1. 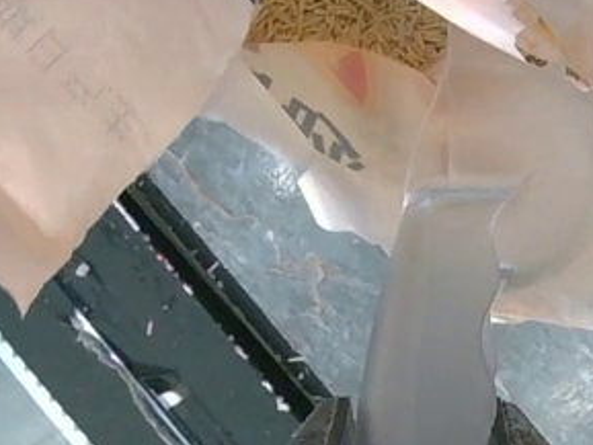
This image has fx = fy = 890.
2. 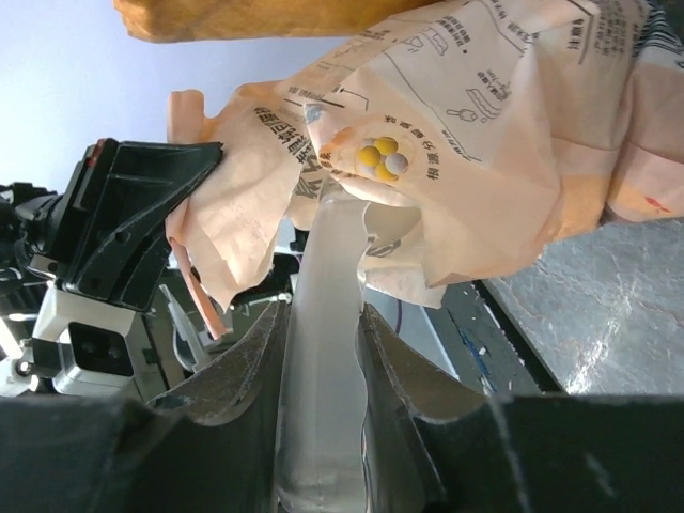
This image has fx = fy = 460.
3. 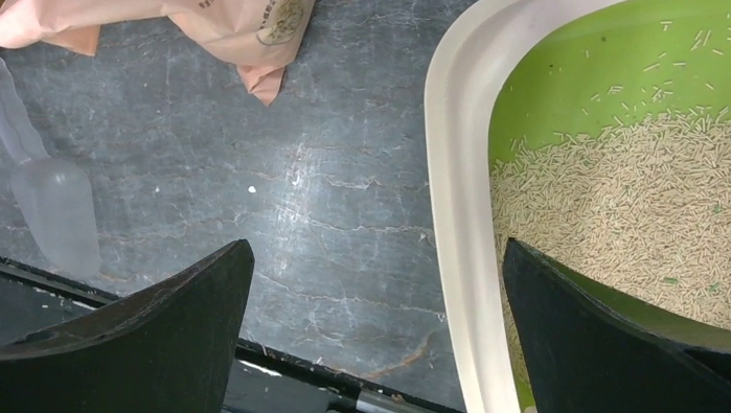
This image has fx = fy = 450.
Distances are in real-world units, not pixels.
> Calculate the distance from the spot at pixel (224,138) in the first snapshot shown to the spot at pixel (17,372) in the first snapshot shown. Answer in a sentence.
That's roughly 191mm.
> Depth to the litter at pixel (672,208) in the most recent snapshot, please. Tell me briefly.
Estimated at 325mm.
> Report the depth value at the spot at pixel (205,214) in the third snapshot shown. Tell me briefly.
428mm or so.
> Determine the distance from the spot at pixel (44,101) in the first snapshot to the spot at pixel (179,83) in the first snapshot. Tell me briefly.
~27mm
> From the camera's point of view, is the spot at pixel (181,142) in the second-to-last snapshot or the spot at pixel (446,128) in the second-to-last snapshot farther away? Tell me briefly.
Farther: the spot at pixel (181,142) in the second-to-last snapshot
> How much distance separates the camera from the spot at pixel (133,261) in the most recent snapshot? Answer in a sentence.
Its depth is about 460mm.
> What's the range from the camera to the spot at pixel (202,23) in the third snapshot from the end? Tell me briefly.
About 202mm.
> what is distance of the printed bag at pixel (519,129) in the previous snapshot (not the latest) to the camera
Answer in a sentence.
It's roughly 179mm from the lens.
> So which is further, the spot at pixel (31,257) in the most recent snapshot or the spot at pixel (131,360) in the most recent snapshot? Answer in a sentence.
The spot at pixel (31,257) in the most recent snapshot is farther.
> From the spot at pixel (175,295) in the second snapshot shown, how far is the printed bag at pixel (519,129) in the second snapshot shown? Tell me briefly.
Somewhere around 829mm.
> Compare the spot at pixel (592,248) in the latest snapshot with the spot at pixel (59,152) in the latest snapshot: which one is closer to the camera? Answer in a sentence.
I'd say the spot at pixel (592,248) in the latest snapshot.
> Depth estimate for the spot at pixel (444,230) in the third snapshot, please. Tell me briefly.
Depth: 290mm.
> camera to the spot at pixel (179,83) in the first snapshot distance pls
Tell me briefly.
Roughly 198mm.
